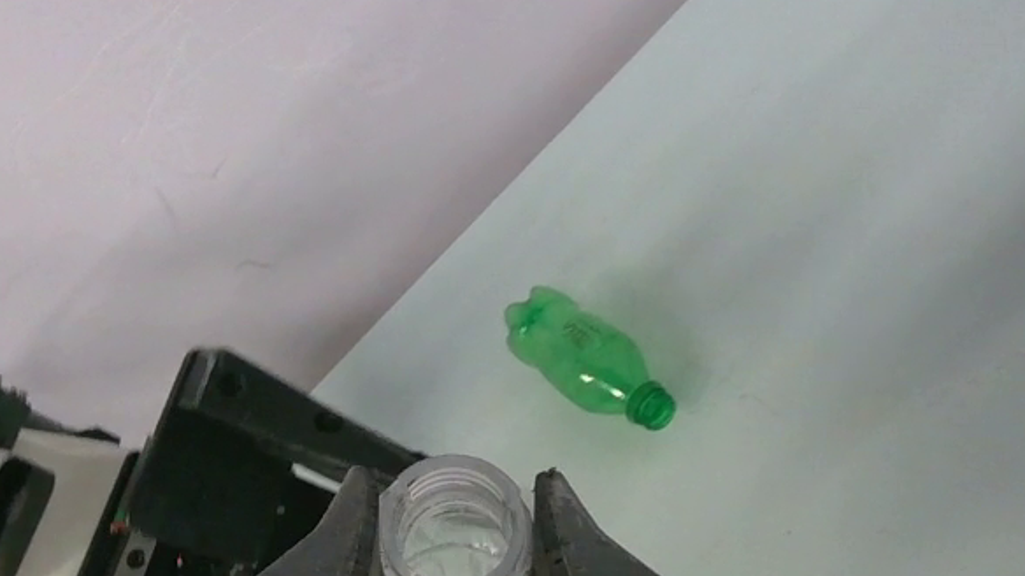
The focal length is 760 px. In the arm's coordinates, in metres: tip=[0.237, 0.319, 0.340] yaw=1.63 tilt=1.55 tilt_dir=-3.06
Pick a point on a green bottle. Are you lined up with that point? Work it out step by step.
Green bottle: pixel (567, 341)
Spot straight below the gripper: (464, 487)
Offset right in the image: about -0.092 m (measured in the arm's xy plane; from this camera angle, the point appears right of the landing spot)
Offset up in the image: about 0.279 m
Image right, in the arm's axes = (cos(yaw), sin(yaw)) = (cos(1.63), sin(1.63)) = (-0.059, 0.998)
Image up, in the arm's axes = (-sin(yaw), cos(yaw)) = (-0.998, -0.059)
Move = offset right * image right + offset up * image up = -0.092 * (-0.059, 0.998) + 0.279 * (-0.998, -0.059) = (-0.273, -0.108) m
Goal = tip + move = (0.237, 0.319) + (-0.273, -0.108) = (-0.036, 0.211) m
Distance to move = sqrt((-0.273)^2 + (-0.108)^2) = 0.294 m
Lined up (within 0.02 m)? 0.294 >= 0.02, so no
